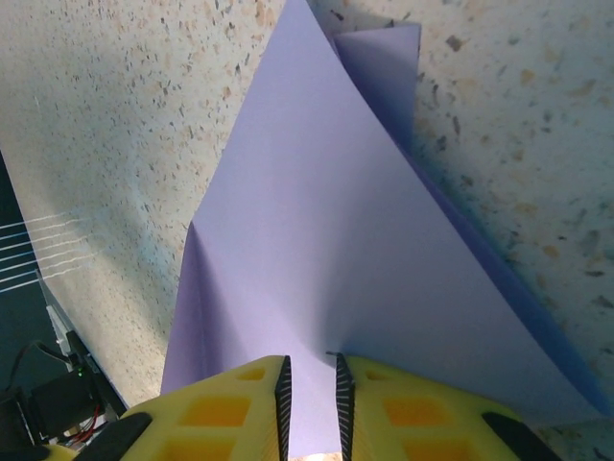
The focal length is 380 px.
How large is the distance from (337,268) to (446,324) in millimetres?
30

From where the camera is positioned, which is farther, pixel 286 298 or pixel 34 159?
pixel 34 159

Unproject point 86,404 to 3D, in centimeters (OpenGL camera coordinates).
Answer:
(-26.3, -20.2, -44.1)

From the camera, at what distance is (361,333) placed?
0.094 meters

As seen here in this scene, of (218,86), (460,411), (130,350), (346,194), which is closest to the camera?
(460,411)

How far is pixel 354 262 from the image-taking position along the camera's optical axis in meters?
0.089

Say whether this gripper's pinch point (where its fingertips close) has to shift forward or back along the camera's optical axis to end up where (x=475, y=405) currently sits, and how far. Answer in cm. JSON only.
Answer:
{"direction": "back", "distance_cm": 2.9}

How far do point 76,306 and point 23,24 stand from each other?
31.3cm

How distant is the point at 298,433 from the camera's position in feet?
0.431

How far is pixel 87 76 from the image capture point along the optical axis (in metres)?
0.194

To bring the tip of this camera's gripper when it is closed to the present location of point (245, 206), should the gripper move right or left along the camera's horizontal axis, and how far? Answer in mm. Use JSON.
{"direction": "left", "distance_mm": 21}

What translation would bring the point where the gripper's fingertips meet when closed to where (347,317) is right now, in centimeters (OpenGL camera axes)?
(0.9, 1.3, -0.3)

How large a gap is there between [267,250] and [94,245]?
23.2 cm

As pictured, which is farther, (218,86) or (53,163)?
(53,163)

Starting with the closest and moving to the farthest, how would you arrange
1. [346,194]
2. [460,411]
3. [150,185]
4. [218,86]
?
1. [460,411]
2. [346,194]
3. [218,86]
4. [150,185]

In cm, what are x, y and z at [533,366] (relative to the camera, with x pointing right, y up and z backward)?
(3.9, -2.3, -6.4)

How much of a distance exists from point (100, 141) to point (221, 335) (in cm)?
13.4

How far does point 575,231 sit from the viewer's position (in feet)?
0.190

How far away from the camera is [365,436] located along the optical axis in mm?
59

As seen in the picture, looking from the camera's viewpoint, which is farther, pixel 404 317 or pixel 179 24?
pixel 179 24

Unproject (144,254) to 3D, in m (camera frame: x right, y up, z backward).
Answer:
(-0.092, -0.011, -0.210)

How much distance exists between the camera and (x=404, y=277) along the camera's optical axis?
0.261ft

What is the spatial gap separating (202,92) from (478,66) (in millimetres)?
88

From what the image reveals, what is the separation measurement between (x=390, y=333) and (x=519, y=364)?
0.027m

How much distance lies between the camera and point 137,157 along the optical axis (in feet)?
0.579

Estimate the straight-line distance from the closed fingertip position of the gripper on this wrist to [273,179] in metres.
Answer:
0.052

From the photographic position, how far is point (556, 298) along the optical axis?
0.205 feet
